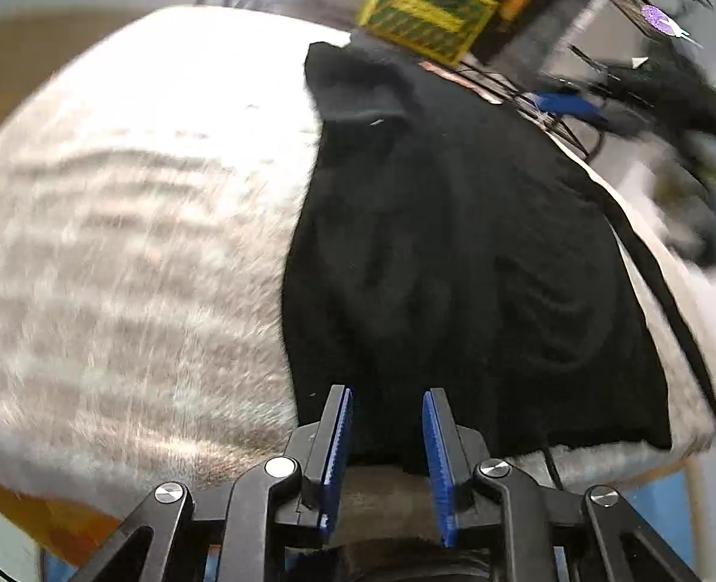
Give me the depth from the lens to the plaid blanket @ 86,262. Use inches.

Approx. 6.0 inches

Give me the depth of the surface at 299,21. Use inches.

Approx. 18.7 inches

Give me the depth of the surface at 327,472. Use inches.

Approx. 3.1 inches

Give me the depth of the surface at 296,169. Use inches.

Approx. 10.1 inches

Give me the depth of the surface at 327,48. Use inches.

Approx. 15.0 inches

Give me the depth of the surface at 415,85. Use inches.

Approx. 16.1 inches

